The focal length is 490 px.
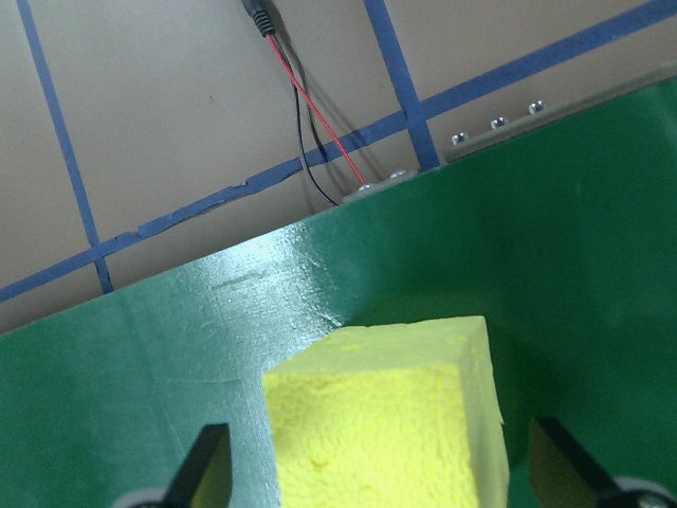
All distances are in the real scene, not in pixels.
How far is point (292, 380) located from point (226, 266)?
97 mm

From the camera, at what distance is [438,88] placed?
0.248 metres

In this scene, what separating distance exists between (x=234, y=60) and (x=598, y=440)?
0.265 m

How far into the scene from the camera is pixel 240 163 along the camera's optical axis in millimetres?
293

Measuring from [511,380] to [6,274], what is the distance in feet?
1.247

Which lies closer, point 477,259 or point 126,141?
point 477,259

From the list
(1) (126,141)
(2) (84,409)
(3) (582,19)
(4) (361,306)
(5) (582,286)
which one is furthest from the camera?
(1) (126,141)

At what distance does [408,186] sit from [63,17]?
0.299 meters

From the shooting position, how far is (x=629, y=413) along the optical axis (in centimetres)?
16.7

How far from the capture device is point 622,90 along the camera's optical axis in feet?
0.707

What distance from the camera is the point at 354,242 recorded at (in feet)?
0.647

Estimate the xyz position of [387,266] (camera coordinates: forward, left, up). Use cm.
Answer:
(19.3, -1.8, -0.5)

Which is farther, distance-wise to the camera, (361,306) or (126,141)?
(126,141)

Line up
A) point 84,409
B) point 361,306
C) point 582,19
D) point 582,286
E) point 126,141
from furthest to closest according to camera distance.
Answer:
point 126,141, point 84,409, point 582,19, point 361,306, point 582,286

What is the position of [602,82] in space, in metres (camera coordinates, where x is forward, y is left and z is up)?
(0.221, -0.118, 0.078)

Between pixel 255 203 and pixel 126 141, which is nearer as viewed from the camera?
pixel 255 203

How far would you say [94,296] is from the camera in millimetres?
346

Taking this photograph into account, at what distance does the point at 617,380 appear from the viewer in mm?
167

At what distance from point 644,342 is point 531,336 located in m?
0.036

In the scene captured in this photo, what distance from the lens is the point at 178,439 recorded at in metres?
0.237

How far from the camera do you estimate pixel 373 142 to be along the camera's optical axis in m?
0.262

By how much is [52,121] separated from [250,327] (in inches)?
9.71

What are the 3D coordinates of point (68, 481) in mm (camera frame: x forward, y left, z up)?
(267, 150, -125)
